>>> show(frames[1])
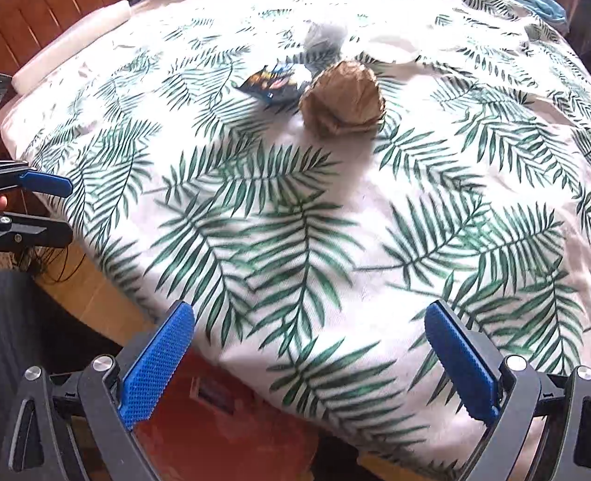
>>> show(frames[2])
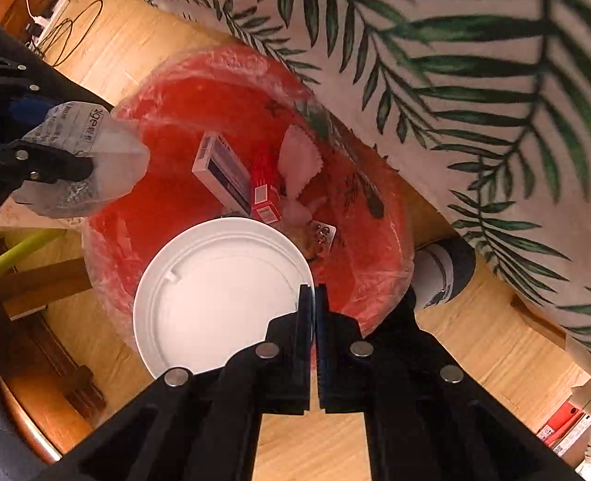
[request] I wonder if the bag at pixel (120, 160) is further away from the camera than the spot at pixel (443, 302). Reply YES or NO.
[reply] NO
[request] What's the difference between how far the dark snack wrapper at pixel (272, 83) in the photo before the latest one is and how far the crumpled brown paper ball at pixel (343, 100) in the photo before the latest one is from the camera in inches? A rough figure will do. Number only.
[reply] 2
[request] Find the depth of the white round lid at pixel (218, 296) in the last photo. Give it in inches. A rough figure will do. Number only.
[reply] 5
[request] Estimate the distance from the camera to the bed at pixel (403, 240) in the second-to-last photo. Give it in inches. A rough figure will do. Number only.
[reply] 8
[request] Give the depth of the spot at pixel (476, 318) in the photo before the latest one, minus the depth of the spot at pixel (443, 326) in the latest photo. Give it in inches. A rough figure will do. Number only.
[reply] -13
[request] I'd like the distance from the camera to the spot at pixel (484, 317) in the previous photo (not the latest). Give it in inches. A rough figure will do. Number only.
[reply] 6
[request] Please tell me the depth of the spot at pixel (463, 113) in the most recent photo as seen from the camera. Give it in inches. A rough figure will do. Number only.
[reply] 3
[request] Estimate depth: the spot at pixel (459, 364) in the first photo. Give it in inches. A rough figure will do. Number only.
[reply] 3
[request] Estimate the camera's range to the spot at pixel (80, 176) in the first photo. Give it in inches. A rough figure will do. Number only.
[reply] 11
